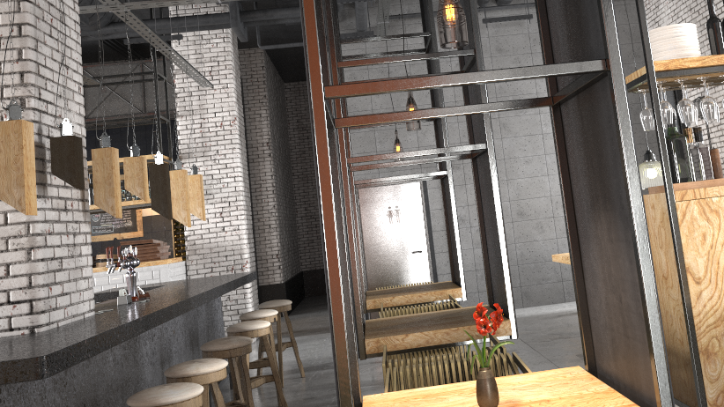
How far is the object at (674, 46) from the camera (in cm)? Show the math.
Edge pixels: (651, 49), (699, 46)
Real size: about 31.4 cm
Size in the image = sqrt((699 - 651)^2 + (49 - 46)^2) = 48 px
Focal length: about 780 px
Depth = focal length * real size / size in the image = 780 * 31.4 / 48 = 510.2 cm
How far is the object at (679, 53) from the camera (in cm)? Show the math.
Edge pixels: (651, 54), (700, 54)
Real size: about 31.7 cm
Size in the image = 700 - 651 = 49 px
Depth = focal length * real size / size in the image = 780 * 31.7 / 49 = 504.6 cm
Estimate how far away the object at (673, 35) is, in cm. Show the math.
Edge pixels: (649, 34), (697, 34)
Real size: about 31.4 cm
Size in the image = 697 - 649 = 48 px
Depth = focal length * real size / size in the image = 780 * 31.4 / 48 = 510.2 cm
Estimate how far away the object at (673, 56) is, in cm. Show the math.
Edge pixels: (652, 58), (700, 52)
Real size: about 30.7 cm
Size in the image = sqrt((700 - 652)^2 + (58 - 52)^2) = 48 px
Depth = focal length * real size / size in the image = 780 * 30.7 / 48 = 498.9 cm
